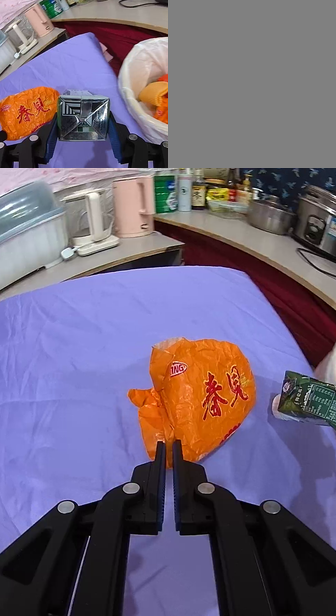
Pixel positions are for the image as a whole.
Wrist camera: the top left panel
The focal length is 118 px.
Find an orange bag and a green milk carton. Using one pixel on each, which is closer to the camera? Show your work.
Orange bag: at (25, 110), depth ≈ 20.6 cm
Green milk carton: at (83, 115), depth ≈ 10.0 cm
Depths: 10.0 < 20.6
Closer to the camera: green milk carton
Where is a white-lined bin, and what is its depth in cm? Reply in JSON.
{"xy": [139, 65], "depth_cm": 27.1}
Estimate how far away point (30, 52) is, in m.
0.671
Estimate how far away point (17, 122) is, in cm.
19.1
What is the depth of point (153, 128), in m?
0.141
